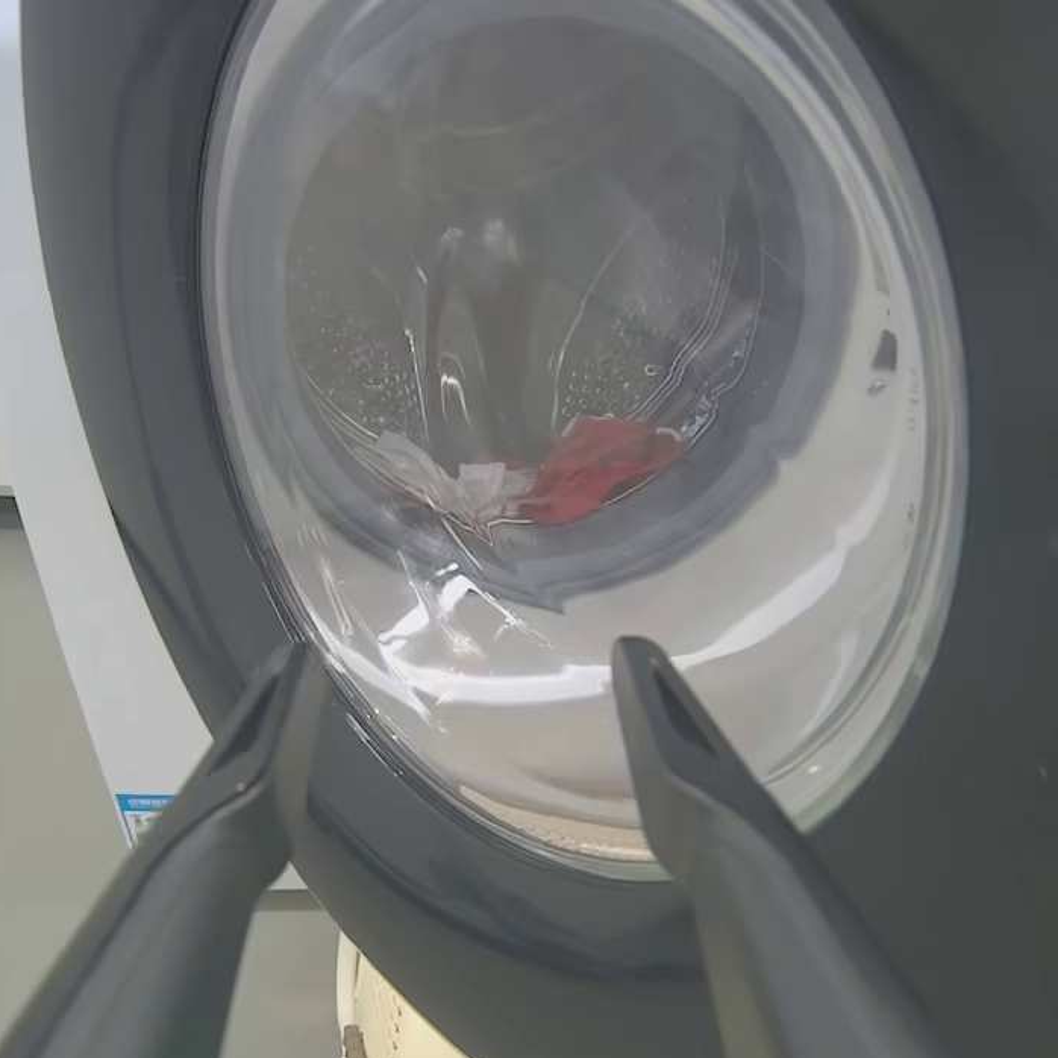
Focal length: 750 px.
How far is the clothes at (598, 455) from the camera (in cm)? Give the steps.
Real size: about 8.8 cm
Edge pixels: (520, 504), (646, 426)
Size in pixels = sqrt((646 - 520)^2 + (504 - 426)^2) = 148 px
Depth = focal length * real size / size in pixels = 750 * 8.8 / 148 = 44.6 cm
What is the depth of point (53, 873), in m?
0.571
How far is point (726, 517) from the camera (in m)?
0.424
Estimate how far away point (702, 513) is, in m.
0.429
